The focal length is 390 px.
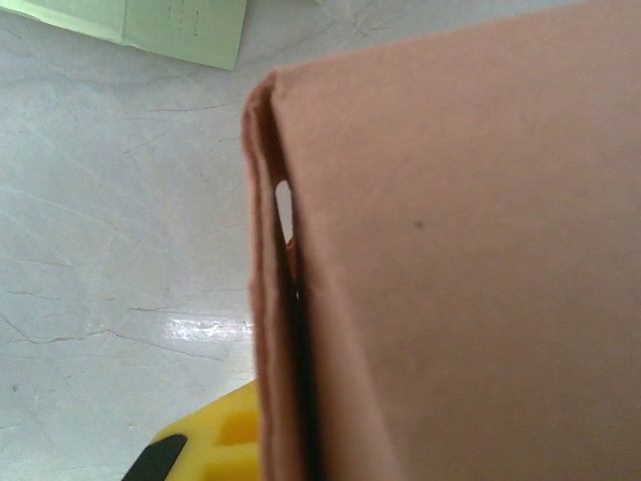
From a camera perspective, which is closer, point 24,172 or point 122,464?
point 24,172

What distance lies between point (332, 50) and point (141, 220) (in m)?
0.118

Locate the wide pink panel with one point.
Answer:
(471, 261)

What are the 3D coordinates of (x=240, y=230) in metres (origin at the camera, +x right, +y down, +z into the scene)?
(-0.037, -0.005, 0.196)

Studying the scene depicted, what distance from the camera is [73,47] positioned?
15.9 centimetres

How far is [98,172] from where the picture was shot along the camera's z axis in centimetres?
17.5

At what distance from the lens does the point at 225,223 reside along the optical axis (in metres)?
0.193

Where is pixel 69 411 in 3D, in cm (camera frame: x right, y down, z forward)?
(-13.1, 9.1, 20.8)

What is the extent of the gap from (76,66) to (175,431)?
0.529ft

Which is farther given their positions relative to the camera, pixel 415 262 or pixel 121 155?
pixel 121 155

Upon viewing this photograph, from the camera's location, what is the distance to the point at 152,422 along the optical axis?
0.220 m

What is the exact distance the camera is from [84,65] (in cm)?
16.2

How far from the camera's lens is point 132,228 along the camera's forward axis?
0.609 feet

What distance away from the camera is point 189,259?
0.195 meters

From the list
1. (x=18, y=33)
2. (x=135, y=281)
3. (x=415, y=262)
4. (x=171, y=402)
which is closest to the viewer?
(x=415, y=262)

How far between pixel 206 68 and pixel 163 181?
0.054 m

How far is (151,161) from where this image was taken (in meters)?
0.178

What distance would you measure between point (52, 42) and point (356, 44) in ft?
0.417

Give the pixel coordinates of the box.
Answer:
(270, 301)
